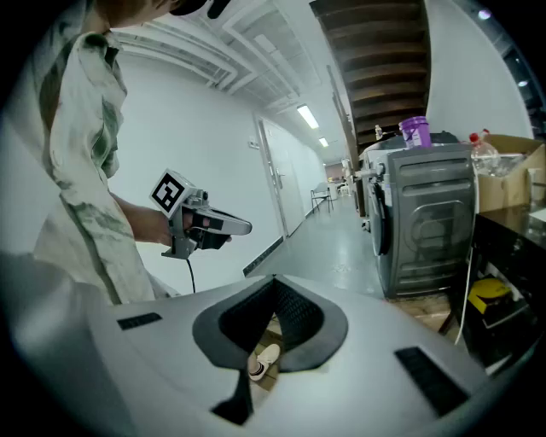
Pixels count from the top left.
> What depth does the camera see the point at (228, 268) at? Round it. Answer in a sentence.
It's roughly 4 feet from the lens.
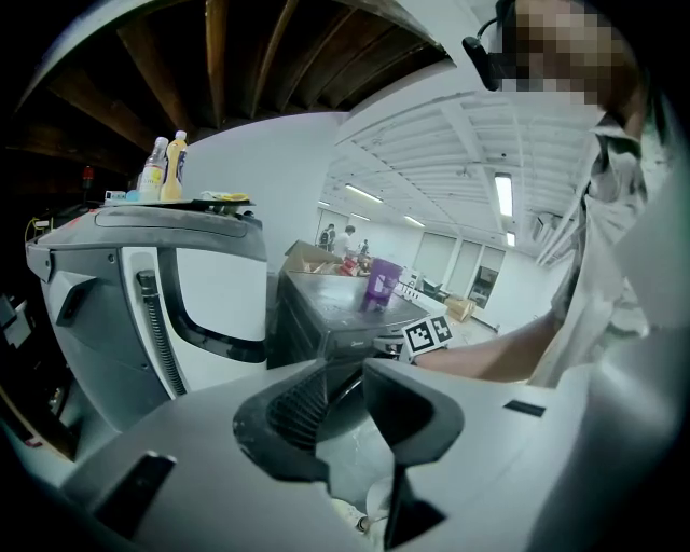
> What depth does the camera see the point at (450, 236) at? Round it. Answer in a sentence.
It's roughly 15 feet from the lens.
